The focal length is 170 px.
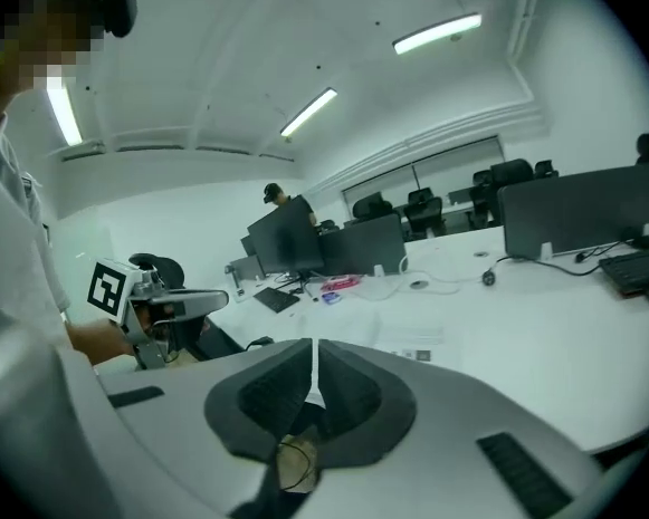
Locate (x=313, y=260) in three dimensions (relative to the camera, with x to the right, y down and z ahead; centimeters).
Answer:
(-5.4, 0.6, 81.6)

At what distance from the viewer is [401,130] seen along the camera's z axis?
2.409 m

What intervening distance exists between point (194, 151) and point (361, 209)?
11.129 ft

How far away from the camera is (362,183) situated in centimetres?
368.0

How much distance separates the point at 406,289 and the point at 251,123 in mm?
3736

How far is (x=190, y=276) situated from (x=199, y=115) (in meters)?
2.532

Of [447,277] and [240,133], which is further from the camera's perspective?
[240,133]

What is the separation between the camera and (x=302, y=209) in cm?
73.4

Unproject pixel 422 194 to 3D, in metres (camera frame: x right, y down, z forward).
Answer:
(1.260, -0.814, 1.916)

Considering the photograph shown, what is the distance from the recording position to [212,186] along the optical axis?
259.8 cm

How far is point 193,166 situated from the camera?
2.362 m

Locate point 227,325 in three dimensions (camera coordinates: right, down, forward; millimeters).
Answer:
(-457, 317, 699)

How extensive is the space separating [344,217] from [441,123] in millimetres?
2717

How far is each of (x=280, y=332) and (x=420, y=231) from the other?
91.15 inches

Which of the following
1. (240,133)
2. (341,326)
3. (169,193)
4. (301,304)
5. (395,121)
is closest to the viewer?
(341,326)

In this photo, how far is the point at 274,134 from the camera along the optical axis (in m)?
2.929

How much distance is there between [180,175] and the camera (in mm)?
2184

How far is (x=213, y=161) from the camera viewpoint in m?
2.651

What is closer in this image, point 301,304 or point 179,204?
point 301,304

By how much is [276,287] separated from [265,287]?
6.65 inches

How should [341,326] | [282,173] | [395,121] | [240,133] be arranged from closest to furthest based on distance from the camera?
[341,326] < [395,121] < [240,133] < [282,173]

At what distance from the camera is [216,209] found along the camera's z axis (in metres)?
2.605

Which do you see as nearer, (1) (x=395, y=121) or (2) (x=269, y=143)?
(1) (x=395, y=121)
